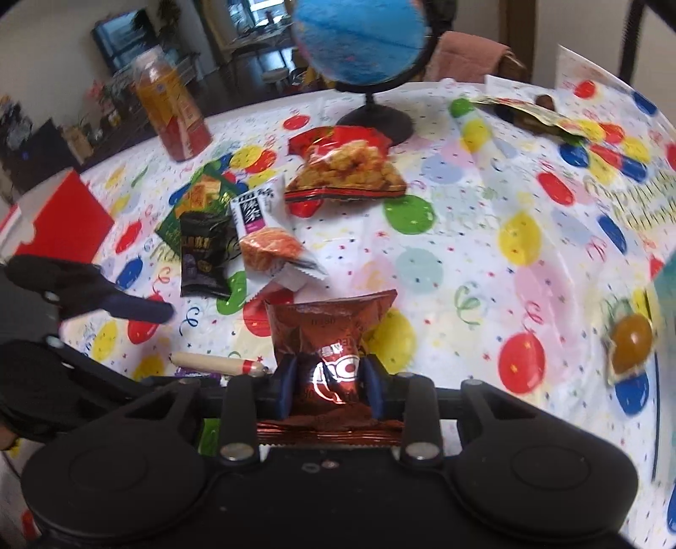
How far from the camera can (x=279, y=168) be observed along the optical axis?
0.333 m

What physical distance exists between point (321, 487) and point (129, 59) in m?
4.186

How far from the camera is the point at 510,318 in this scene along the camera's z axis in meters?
0.188

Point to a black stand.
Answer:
(380, 125)

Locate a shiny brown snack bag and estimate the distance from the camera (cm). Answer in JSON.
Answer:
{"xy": [333, 333], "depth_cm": 13.9}

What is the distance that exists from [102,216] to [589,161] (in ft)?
2.011

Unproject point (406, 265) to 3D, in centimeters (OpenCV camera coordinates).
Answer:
(5.4, -1.6, 22.6)

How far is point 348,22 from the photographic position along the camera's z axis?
0.195 metres

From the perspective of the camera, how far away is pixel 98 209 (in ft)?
1.079

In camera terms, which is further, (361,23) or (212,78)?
(212,78)

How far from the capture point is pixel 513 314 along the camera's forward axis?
0.189 meters

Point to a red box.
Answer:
[63,219]

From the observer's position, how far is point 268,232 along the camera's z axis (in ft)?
0.659

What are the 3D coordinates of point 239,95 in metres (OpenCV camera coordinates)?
(-0.899, -1.861, 2.535)

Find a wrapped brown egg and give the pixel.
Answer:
(631, 340)

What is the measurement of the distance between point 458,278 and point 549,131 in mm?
269

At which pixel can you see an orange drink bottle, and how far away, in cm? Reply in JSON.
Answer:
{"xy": [171, 107], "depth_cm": 33.6}

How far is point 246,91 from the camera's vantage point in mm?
2559

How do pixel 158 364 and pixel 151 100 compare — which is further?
pixel 151 100

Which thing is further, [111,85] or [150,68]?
[111,85]

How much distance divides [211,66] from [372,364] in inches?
194.54

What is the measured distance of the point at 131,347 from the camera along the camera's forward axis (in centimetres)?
23.7
